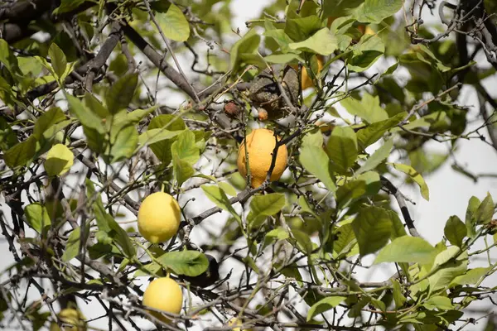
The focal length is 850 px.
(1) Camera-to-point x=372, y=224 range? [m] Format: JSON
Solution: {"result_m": 1.022}
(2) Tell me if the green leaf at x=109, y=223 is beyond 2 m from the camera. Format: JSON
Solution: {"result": false}
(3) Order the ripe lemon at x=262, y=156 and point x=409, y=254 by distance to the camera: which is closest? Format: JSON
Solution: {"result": "point x=409, y=254"}
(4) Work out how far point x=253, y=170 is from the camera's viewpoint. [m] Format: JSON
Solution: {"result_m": 1.219}
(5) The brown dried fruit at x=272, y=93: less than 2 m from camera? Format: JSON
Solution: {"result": true}
